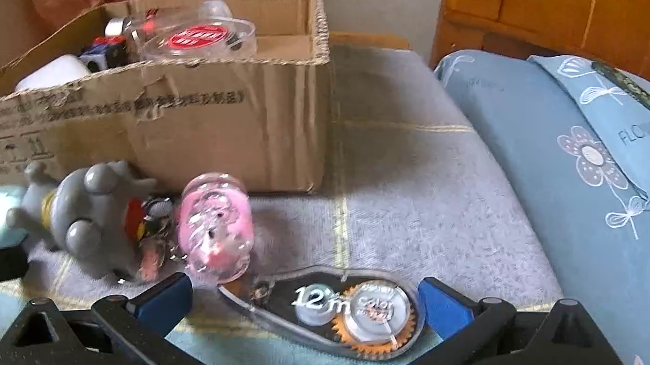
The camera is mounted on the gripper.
> If something were placed exactly halfway between the toy and the pink keychain, would it appear to the right of the toy?
Yes.
> Viewing this image upside down (turned, not mirrored), which side of the toy is the pink keychain on, right or left?
Left.
